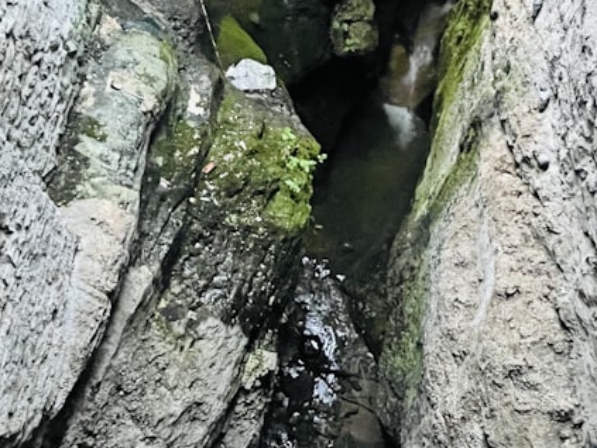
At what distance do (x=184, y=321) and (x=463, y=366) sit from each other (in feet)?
6.87

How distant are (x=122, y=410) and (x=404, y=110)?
6.59 m

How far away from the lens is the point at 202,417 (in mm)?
5081

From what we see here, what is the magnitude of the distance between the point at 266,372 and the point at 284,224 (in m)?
1.28

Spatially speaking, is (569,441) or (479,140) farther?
(479,140)

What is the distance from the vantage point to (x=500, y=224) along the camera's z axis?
5.08 meters

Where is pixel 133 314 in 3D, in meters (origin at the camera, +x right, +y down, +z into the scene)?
(-1.16, 0.64, 4.98)

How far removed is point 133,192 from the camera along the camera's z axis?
496 cm

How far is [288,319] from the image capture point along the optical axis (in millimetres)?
7660

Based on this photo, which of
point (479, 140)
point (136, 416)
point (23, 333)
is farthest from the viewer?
point (479, 140)

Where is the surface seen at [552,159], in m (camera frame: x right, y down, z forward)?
(1.76, -0.44, 4.82)

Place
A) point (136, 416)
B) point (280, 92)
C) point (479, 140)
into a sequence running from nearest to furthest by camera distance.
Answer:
point (136, 416) → point (479, 140) → point (280, 92)

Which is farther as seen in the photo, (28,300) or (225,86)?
(225,86)

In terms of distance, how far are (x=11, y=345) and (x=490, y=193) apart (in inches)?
136

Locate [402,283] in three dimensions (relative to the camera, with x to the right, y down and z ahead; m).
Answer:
(1.03, 0.59, 6.86)

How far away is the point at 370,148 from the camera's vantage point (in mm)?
9692

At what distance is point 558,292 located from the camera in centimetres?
456

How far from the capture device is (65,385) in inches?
164

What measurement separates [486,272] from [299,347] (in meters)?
3.01

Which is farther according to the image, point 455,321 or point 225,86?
point 225,86

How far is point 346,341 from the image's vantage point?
7.56 meters

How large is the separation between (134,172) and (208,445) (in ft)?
6.73

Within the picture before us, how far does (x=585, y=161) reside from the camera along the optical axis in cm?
440
